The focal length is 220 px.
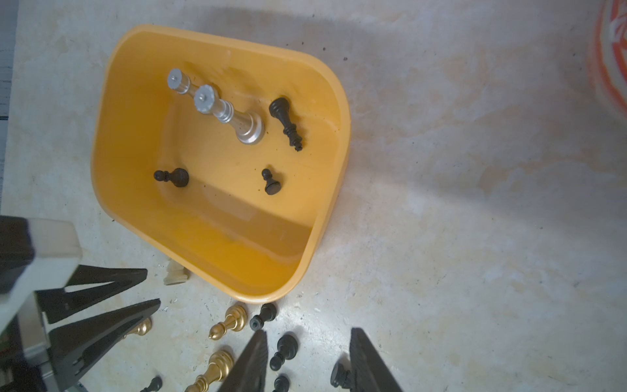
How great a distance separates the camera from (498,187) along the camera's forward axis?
0.160 meters

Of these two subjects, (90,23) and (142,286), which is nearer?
(142,286)

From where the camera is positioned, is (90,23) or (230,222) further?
(90,23)

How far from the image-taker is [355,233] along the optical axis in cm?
19.5

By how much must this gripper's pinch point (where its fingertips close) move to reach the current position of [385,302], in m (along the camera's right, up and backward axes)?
(0.064, -0.027, -0.093)

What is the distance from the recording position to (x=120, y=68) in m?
0.205

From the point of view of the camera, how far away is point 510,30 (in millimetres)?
156

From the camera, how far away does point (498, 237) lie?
16.1 centimetres

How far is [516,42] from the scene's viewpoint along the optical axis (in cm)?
15.5

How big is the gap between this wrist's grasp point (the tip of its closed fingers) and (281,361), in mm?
133

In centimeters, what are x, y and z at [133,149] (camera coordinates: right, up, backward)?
(-19.2, 5.7, -23.8)

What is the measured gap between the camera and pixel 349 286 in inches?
7.81

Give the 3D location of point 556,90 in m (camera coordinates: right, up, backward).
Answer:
(0.167, 0.073, -0.148)

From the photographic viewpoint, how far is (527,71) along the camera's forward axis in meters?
0.153

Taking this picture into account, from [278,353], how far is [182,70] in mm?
281

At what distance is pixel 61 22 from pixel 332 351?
58.7 centimetres

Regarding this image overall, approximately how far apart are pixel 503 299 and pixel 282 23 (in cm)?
29.2

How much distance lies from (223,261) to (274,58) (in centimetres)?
15.3

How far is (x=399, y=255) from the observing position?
0.602 ft

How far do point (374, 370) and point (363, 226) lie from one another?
5.15 inches

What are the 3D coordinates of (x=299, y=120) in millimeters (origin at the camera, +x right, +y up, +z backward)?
(-10, 75, -209)

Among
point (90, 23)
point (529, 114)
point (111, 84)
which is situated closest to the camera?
point (529, 114)

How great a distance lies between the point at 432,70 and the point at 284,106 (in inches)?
4.86

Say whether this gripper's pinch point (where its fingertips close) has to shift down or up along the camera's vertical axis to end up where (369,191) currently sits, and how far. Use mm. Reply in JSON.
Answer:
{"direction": "up", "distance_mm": 61}

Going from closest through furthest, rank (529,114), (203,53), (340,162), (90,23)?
(340,162) < (529,114) < (203,53) < (90,23)

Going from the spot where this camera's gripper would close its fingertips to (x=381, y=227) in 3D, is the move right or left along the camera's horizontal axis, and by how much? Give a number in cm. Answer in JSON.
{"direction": "right", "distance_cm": 6.0}
